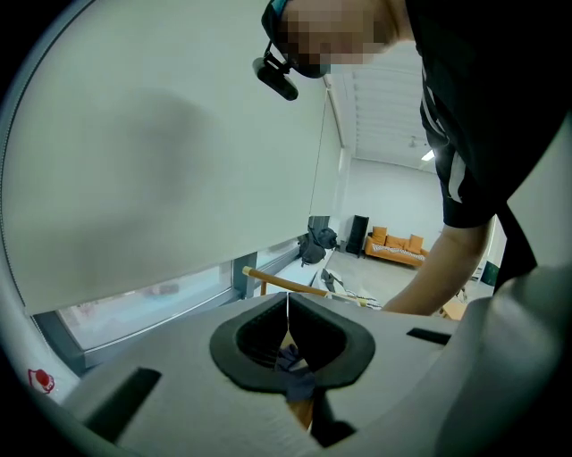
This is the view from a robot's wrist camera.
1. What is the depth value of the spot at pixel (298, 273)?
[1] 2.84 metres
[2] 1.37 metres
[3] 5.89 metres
[2] 1.37 metres
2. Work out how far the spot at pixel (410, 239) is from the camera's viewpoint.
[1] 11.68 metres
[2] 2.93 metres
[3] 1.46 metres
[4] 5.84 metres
[2] 2.93 metres
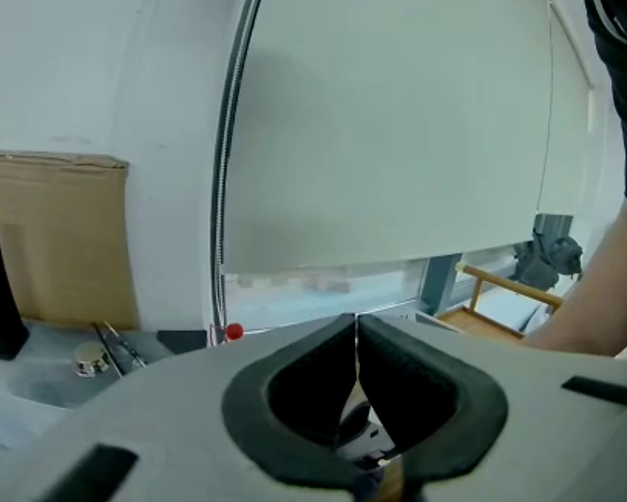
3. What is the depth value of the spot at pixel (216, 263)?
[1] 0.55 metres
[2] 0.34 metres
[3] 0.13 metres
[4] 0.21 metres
[1] 0.55 metres
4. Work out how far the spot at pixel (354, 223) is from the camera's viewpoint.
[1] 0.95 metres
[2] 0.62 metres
[2] 0.62 metres
